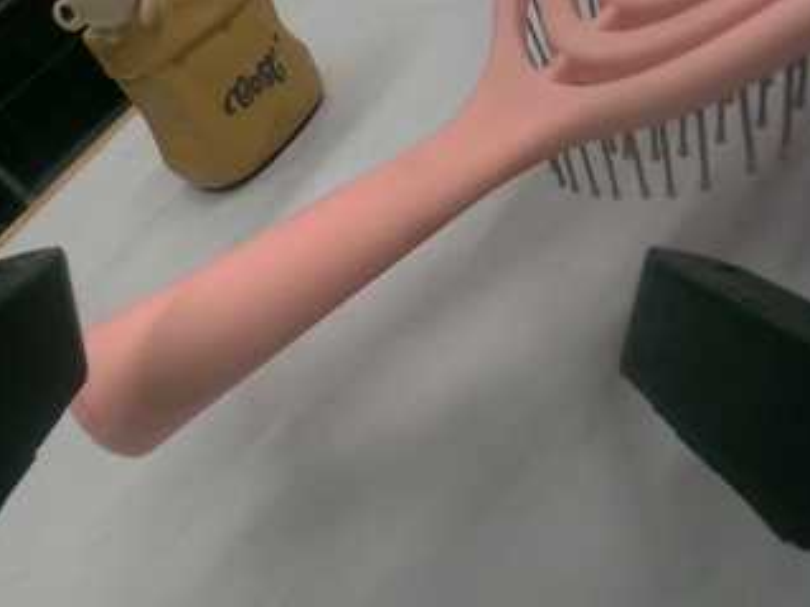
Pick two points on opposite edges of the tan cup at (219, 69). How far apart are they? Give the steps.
Physical size: about 7.0 cm
Edges: (145, 118), (283, 27)
Size in pixels = sqrt((283 - 145)^2 + (118 - 27)^2) = 165 px
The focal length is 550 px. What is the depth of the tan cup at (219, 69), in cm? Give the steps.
Distance = focal length * physical size / size in pixels = 550 * 7.0 / 165 = 23.3 cm
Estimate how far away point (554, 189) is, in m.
0.16
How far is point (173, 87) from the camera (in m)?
0.22
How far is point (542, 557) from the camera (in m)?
0.10
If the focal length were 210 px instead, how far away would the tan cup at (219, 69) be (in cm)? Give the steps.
Distance = focal length * physical size / size in pixels = 210 * 7.0 / 165 = 8.9 cm
